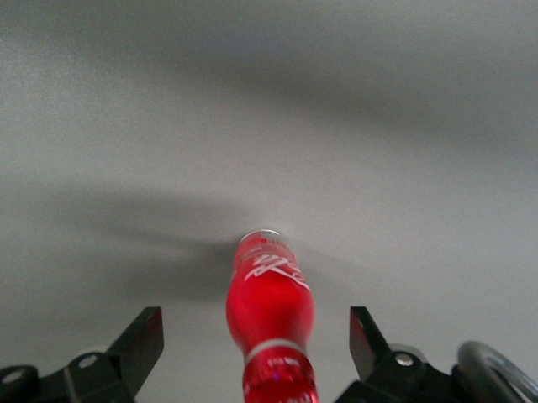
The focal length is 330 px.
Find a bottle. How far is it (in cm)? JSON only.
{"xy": [270, 302], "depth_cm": 15.1}
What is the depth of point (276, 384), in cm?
10.6
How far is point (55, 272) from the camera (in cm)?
26.9
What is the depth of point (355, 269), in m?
0.292
